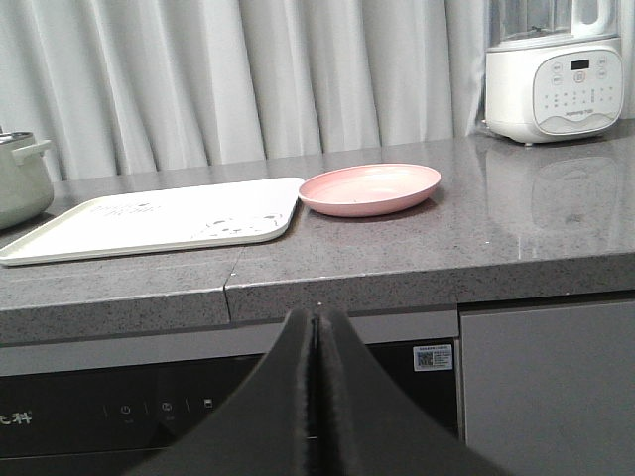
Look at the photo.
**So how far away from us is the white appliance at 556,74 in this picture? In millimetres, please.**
roughly 803 mm

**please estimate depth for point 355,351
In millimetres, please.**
roughly 95 mm

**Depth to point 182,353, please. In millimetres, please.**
roughly 527 mm

